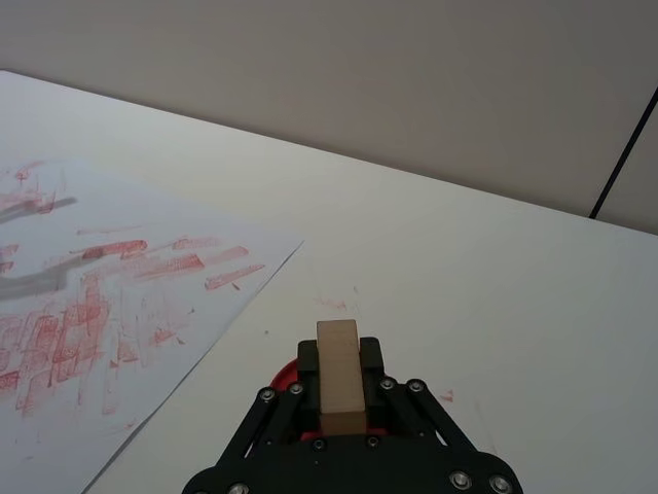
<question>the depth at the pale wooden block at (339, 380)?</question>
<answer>150 mm</answer>
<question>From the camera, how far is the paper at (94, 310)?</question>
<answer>247 mm</answer>
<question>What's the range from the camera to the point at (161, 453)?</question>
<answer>183 mm</answer>
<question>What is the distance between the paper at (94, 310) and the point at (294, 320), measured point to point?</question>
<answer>124 mm</answer>
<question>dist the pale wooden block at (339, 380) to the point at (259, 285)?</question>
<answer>134 mm</answer>
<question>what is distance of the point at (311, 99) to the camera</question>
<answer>415 mm</answer>
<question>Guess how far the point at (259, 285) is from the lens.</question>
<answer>272 mm</answer>
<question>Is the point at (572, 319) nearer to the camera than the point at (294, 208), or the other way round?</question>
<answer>The point at (572, 319)</answer>
